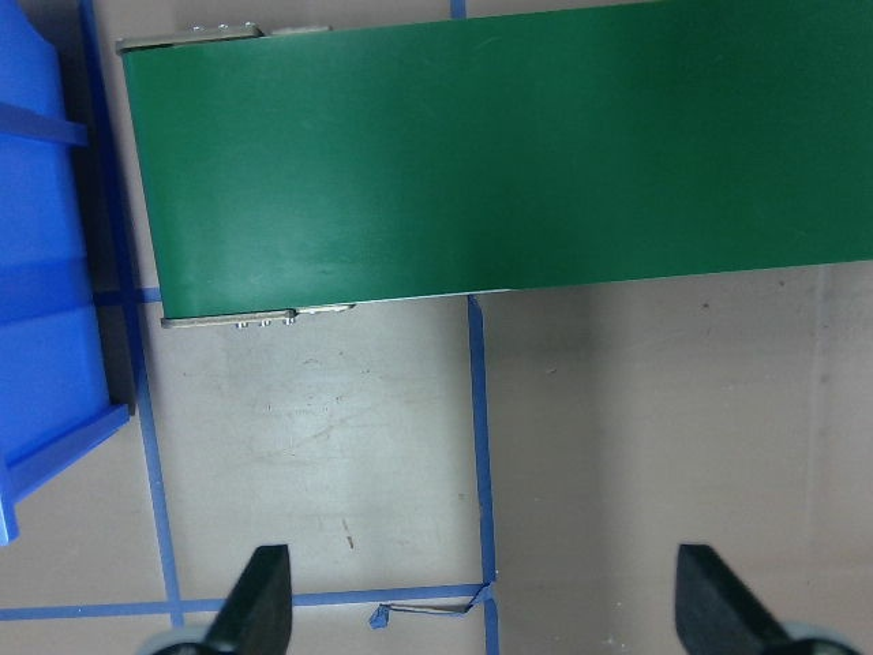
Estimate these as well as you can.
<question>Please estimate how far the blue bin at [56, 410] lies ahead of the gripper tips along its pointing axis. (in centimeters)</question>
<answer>22.0 cm</answer>
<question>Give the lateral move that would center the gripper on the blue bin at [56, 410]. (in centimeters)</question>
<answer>Left: 24.7 cm</answer>
